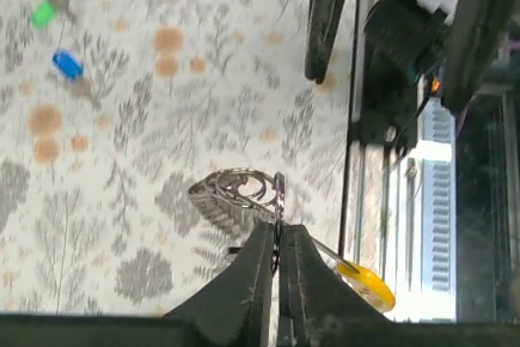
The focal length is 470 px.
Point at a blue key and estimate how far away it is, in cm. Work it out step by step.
Position in the image: (69, 66)
Endpoints: (55, 52), (80, 77)
Size in the image = √((80 - 55)² + (77 - 52)²) = 35 px
Physical size ≈ 4.4 cm
Distance = focal length · physical size / size in the image = 470 · 4.4 / 35 = 59.1 cm
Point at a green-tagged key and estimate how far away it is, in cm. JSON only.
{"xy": [46, 11], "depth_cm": 60.9}
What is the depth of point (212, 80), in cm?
58.9
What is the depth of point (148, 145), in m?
0.555
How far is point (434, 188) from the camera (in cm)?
55.8
